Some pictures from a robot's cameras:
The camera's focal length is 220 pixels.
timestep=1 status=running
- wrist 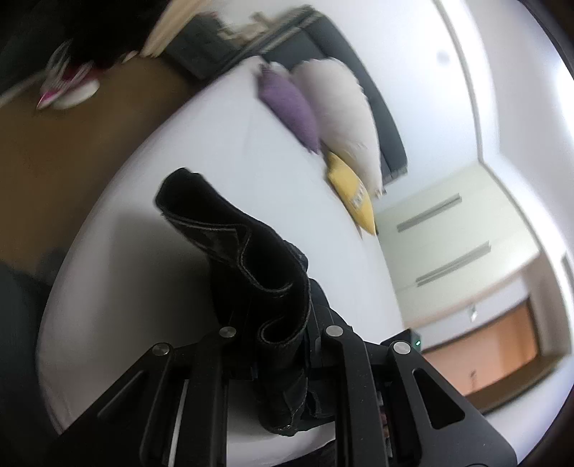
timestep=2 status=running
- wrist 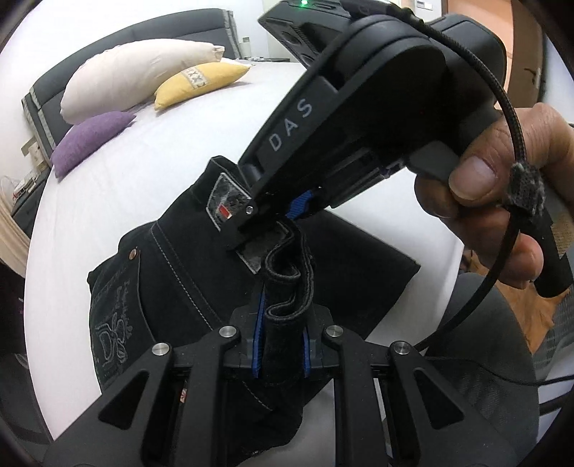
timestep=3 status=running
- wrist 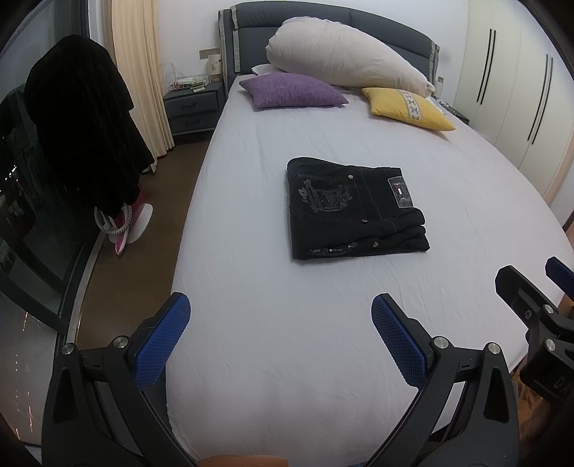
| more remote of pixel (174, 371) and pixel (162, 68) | pixel (162, 68) |
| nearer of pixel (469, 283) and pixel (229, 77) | pixel (469, 283) |
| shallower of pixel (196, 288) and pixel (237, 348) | pixel (237, 348) |
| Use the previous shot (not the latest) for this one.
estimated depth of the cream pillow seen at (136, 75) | 77 centimeters |
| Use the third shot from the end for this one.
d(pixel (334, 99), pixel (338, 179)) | 52 centimeters |
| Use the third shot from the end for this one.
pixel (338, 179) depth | 124 centimeters |
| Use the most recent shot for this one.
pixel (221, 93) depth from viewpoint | 144 centimeters |
